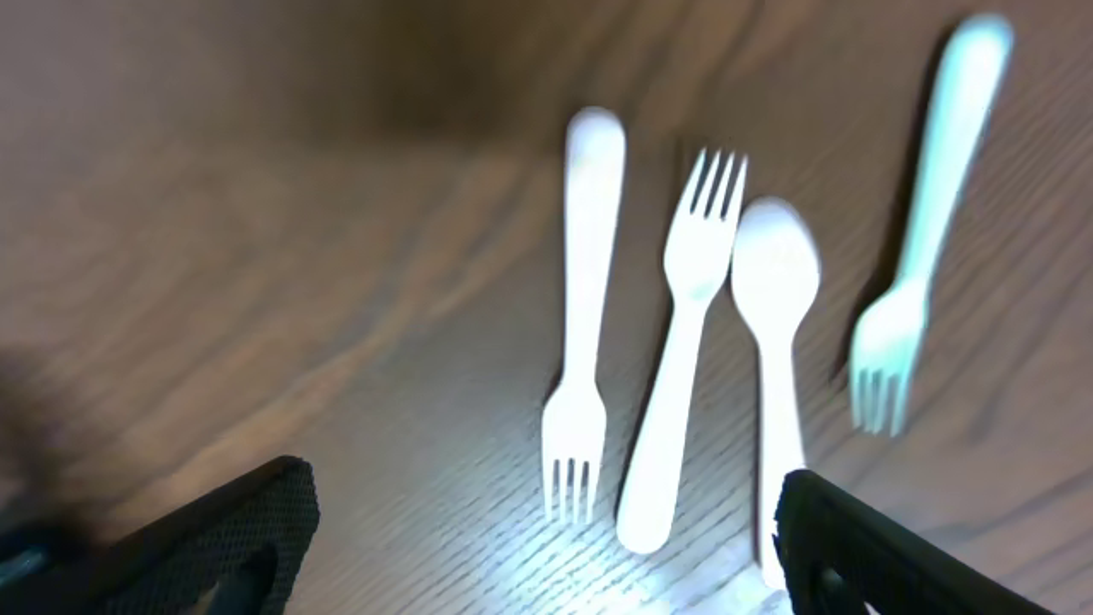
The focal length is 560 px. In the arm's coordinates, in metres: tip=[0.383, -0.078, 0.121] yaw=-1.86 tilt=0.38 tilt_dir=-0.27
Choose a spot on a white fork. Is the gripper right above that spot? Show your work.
White fork: at (704, 222)
Spot straight below the gripper: (545, 373)
Gap right in the picture ≈ 0.063 m
Gap up in the picture ≈ 0.061 m
Picture right, in the arm's axes = (cos(yaw), sin(yaw)) = (cos(-1.86), sin(-1.86)) = (-0.285, -0.958)
Picture up, in the arm's axes = (-sin(yaw), cos(yaw)) = (0.958, -0.285)
Move = gap right * picture right + gap up * picture up = 0.063 * (-0.285, -0.958) + 0.061 * (0.958, -0.285) = (0.040, -0.078) m
Goal = tip + move = (0.383, -0.078) + (0.040, -0.078) = (0.423, -0.156) m
Distance to move = sqrt(0.040^2 + (-0.078)^2) = 0.088 m
Lined up (within 0.02 m)? 0.088 >= 0.02, so no
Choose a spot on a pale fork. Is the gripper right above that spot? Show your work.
Pale fork: at (890, 330)
Spot straight below the gripper: (545, 373)
Gap right in the picture ≈ 0.137 m
Gap up in the picture ≈ 0.019 m
Picture right, in the arm's axes = (cos(yaw), sin(yaw)) = (cos(-1.86), sin(-1.86)) = (-0.285, -0.958)
Picture up, in the arm's axes = (-sin(yaw), cos(yaw)) = (0.958, -0.285)
Move = gap right * picture right + gap up * picture up = 0.137 * (-0.285, -0.958) + 0.019 * (0.958, -0.285) = (-0.021, -0.137) m
Goal = tip + move = (0.383, -0.078) + (-0.021, -0.137) = (0.362, -0.215) m
Distance to move = sqrt((-0.021)^2 + (-0.137)^2) = 0.139 m
Lined up (within 0.02 m)? 0.139 >= 0.02, so no
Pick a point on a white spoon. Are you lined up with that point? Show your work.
White spoon: at (776, 258)
Spot straight below the gripper: (545, 373)
Gap right in the picture ≈ 0.092 m
Gap up in the picture ≈ 0.047 m
Picture right, in the arm's axes = (cos(yaw), sin(yaw)) = (cos(-1.86), sin(-1.86)) = (-0.285, -0.958)
Picture up, in the arm's axes = (-sin(yaw), cos(yaw)) = (0.958, -0.285)
Move = gap right * picture right + gap up * picture up = 0.092 * (-0.285, -0.958) + 0.047 * (0.958, -0.285) = (0.019, -0.102) m
Goal = tip + move = (0.383, -0.078) + (0.019, -0.102) = (0.402, -0.180) m
Distance to move = sqrt(0.019^2 + (-0.102)^2) = 0.104 m
Lined up (within 0.02 m)? 0.104 >= 0.02, so no
